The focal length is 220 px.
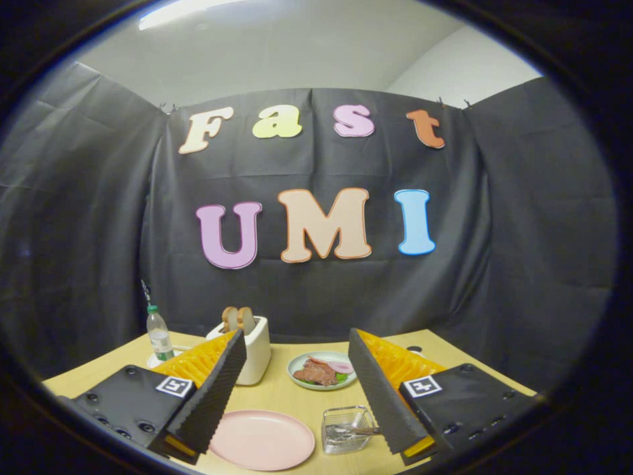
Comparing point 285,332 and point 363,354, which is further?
point 285,332

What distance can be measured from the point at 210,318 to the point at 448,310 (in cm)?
102.7

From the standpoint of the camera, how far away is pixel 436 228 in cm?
80.0

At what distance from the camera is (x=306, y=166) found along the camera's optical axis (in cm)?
84.6

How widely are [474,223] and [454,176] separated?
0.251m

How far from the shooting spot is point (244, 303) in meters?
0.812

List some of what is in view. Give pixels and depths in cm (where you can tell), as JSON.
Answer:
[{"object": "wire cutlery holder", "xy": [345, 429]}, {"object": "white toaster", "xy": [250, 351]}, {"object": "table", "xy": [280, 394], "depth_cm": 38.8}, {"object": "water bottle", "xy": [159, 334]}, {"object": "pink plate", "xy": [261, 439]}]

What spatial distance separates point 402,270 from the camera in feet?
2.626

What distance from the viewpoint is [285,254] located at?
82.1 centimetres

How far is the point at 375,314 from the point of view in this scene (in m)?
0.799

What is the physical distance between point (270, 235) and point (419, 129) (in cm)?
89.2

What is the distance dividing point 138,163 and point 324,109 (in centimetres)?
103.1

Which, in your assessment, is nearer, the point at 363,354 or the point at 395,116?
the point at 363,354

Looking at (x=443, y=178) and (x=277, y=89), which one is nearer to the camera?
(x=443, y=178)

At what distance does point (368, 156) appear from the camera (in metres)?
0.839

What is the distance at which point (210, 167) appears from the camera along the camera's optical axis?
34.12 inches

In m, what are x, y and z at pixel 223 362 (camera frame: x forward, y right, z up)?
(0.086, -0.047, -0.072)

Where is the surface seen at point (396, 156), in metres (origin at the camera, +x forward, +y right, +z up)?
(0.834, 0.345, 0.401)
